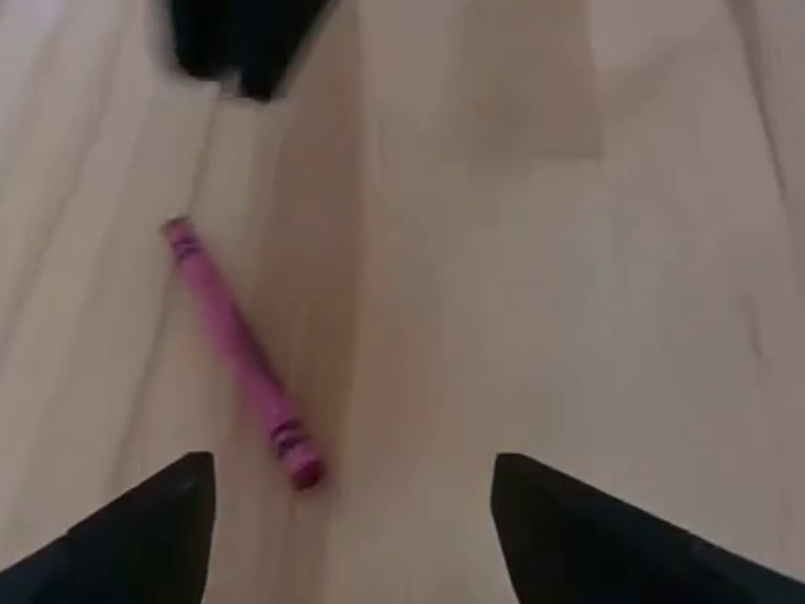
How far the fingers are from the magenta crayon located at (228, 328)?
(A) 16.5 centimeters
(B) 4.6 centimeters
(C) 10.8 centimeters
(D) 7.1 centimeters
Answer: (D)
